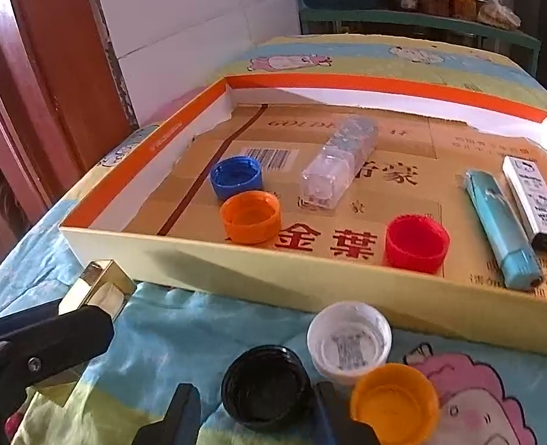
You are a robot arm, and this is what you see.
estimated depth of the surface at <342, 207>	7.8in
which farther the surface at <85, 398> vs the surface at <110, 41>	the surface at <110, 41>
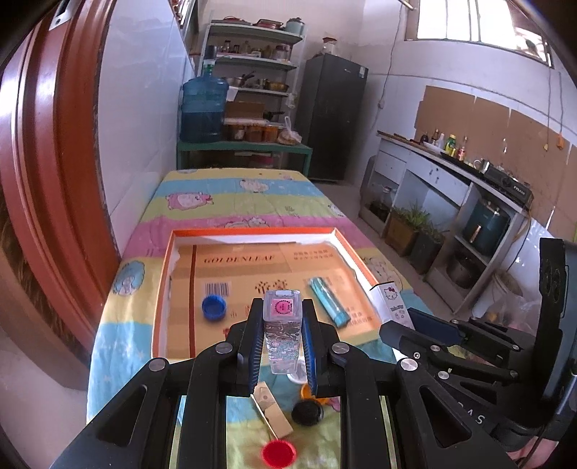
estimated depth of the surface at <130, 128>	12.3in
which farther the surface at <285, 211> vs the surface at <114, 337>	the surface at <285, 211>
